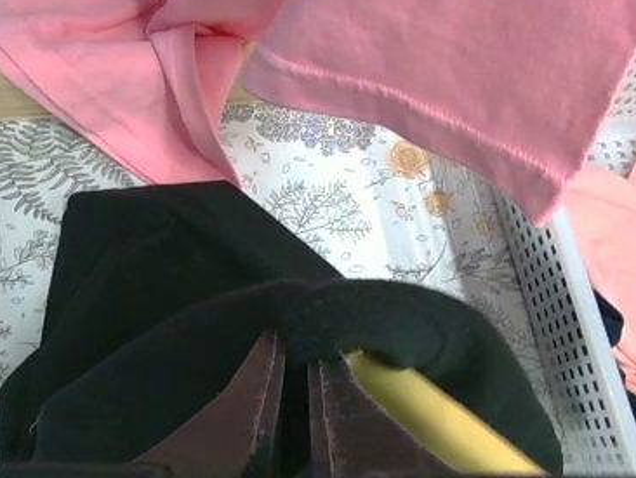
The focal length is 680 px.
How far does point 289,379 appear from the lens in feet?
0.413

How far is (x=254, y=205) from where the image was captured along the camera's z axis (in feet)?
1.389

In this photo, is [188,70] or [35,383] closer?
[35,383]

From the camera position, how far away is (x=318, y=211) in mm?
467

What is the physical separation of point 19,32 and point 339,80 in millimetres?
221

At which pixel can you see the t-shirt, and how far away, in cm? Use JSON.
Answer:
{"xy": [200, 275], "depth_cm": 39.7}

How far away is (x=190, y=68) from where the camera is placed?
40.4cm

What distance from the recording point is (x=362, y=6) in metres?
0.241

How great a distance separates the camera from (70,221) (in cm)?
39.6

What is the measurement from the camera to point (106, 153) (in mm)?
439

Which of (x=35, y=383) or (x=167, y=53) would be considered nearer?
(x=35, y=383)

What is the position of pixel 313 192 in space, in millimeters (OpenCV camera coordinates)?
(-3, -32, 471)

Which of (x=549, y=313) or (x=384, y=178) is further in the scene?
(x=384, y=178)

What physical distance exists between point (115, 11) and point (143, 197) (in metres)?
0.144

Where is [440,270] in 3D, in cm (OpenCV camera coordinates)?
(8.6, 2.2, 47.7)

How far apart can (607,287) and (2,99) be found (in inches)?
15.79

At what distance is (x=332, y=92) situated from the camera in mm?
283

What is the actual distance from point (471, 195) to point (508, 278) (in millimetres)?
67
